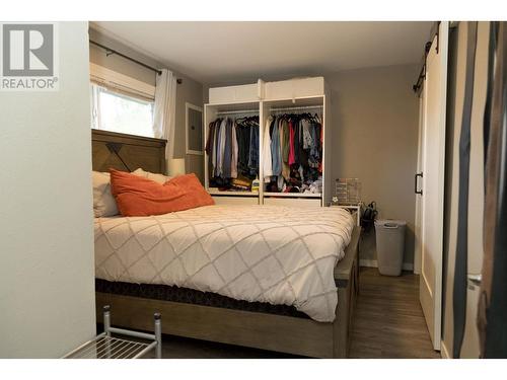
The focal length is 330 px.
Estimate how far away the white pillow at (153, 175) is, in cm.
302.7
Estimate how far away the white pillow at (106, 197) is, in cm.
242.8
